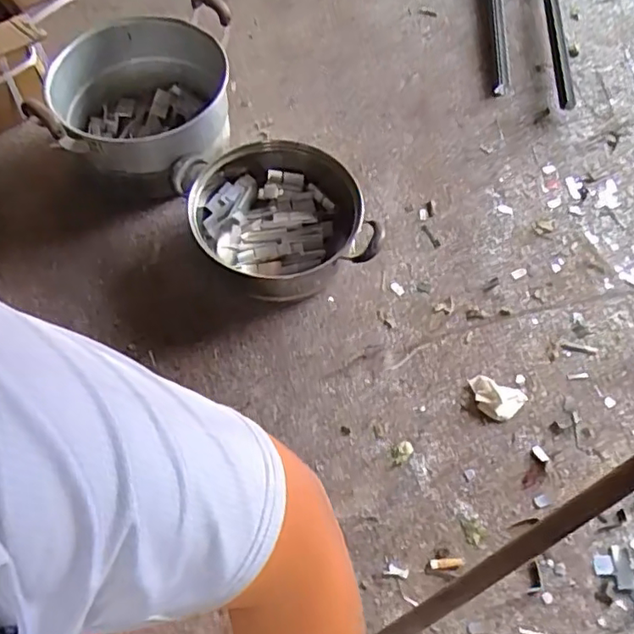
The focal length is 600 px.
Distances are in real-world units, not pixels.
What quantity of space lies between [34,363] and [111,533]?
0.067m

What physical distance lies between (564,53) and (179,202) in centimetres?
88.0

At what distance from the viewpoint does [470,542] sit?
2.672 feet

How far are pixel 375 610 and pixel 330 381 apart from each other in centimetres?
31.6

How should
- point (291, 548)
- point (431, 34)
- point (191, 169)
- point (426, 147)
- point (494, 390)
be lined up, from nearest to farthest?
point (291, 548) < point (494, 390) < point (191, 169) < point (426, 147) < point (431, 34)

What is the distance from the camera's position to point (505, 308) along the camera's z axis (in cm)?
98.9

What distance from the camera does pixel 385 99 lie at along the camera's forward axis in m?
1.214

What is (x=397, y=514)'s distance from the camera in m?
0.827

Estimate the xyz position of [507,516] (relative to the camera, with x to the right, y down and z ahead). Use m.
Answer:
(0.261, 0.274, 0.830)

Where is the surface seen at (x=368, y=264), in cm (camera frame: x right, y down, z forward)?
(8.5, -8.7, 100.4)

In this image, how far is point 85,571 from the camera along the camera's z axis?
20.6 cm

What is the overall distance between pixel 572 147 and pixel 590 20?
44.1 cm

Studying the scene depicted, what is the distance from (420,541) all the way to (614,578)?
255 millimetres

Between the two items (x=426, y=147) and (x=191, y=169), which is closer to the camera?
(x=191, y=169)

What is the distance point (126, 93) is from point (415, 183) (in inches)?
23.83

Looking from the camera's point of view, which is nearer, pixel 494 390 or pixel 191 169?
pixel 494 390

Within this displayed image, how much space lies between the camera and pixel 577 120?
1.192m

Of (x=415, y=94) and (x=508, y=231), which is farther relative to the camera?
(x=415, y=94)

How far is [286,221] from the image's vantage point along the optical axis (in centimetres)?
101.1

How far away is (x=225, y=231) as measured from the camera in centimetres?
98.8

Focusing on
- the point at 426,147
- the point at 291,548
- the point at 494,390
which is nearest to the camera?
the point at 291,548

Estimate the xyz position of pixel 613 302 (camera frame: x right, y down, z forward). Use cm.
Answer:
(48.8, -2.4, 99.6)

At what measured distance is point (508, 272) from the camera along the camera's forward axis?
1.024 m
